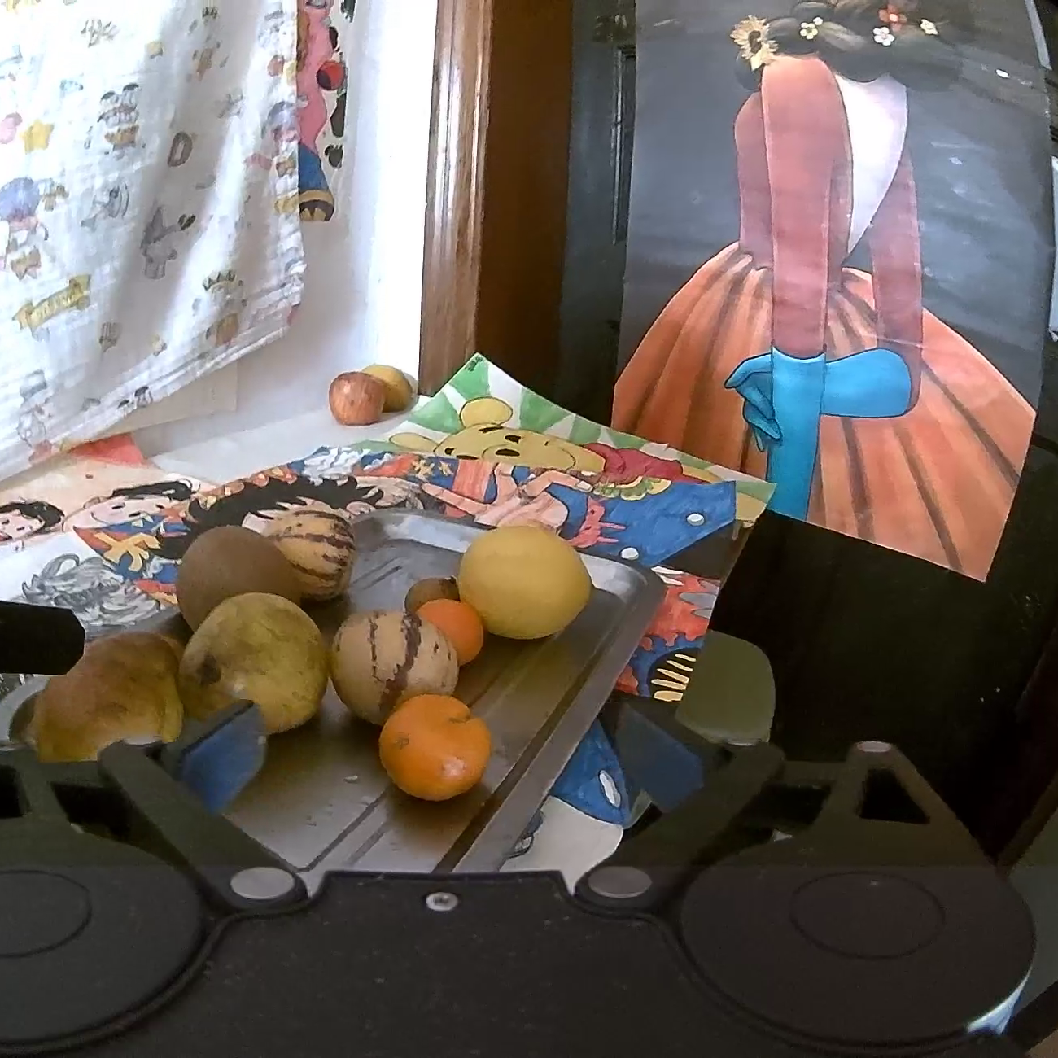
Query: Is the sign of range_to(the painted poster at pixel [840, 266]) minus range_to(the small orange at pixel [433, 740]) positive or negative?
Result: positive
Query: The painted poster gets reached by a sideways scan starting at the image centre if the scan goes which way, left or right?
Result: right
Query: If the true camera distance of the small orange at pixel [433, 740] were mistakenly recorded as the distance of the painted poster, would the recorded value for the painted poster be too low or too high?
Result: too low
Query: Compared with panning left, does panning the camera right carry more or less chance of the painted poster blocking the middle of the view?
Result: more
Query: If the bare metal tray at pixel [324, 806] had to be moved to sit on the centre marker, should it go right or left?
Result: right
